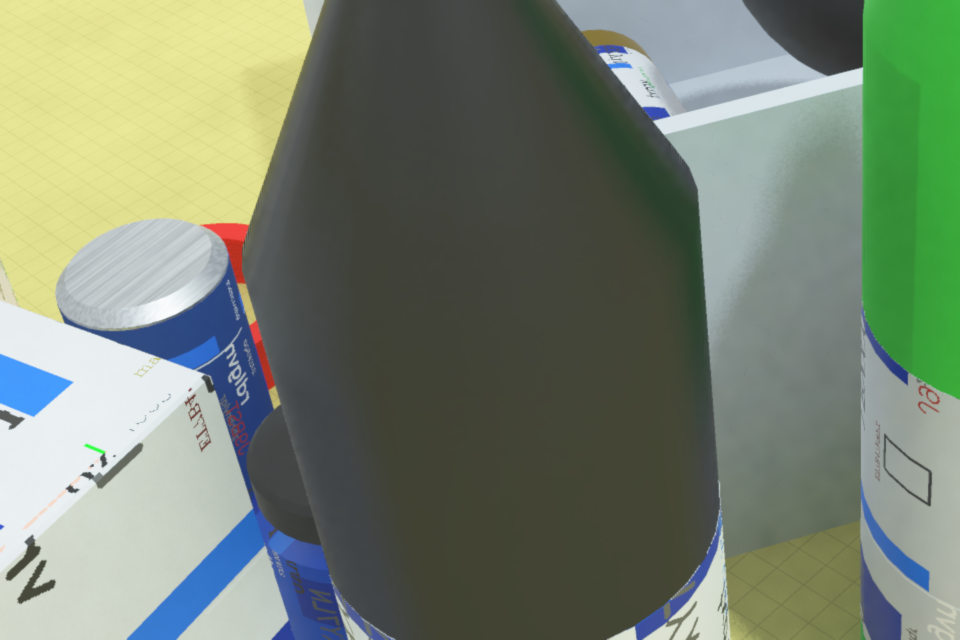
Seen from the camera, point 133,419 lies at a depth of 0.309 m.
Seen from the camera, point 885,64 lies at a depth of 0.338 m.
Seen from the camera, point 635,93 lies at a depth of 0.657 m.
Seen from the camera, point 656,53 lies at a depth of 0.770 m.
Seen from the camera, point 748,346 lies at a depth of 0.494 m.
